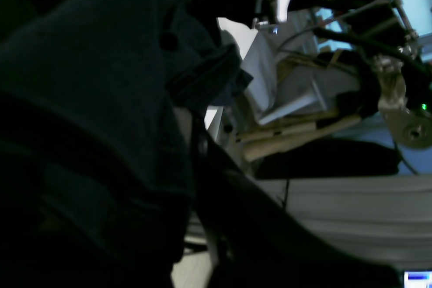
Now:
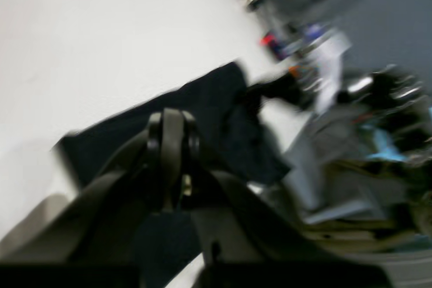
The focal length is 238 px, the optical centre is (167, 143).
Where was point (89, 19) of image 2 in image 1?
out of view
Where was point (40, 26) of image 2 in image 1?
out of view
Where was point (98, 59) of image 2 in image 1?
out of view
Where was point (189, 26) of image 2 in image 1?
out of view
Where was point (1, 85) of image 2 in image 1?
out of view
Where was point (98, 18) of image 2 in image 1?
out of view
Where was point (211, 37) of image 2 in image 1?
out of view
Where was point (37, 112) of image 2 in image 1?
out of view
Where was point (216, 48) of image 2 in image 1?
out of view
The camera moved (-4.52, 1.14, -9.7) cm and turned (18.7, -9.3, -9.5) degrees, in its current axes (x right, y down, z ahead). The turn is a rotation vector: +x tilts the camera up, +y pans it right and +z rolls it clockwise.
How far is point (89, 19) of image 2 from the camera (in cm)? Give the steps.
Match in image 1: out of view, so can't triangulate
Depth: about 31.5 cm
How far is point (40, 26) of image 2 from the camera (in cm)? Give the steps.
Match in image 1: out of view, so can't triangulate
Depth: about 26.8 cm
